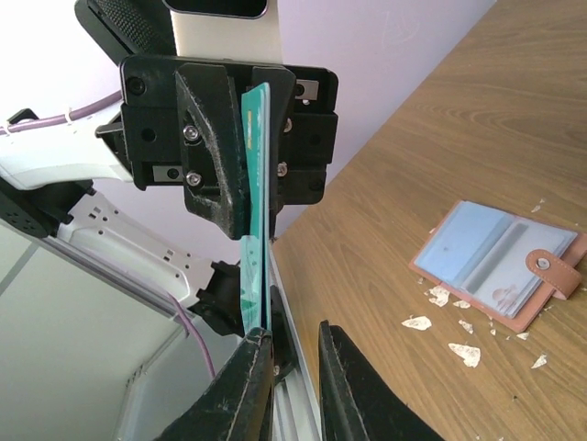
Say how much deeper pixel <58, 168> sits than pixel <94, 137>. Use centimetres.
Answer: 5.0 centimeters, approximately.
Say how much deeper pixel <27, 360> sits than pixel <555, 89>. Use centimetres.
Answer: 45.1 centimeters, approximately.
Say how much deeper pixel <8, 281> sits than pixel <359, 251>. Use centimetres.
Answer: 26.8 centimeters, approximately.
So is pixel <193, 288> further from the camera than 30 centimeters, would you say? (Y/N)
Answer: Y.
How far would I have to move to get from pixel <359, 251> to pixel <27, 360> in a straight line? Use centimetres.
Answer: About 89.4 centimeters, straight-line.
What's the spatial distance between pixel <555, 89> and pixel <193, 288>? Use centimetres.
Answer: ~52.6 centimeters
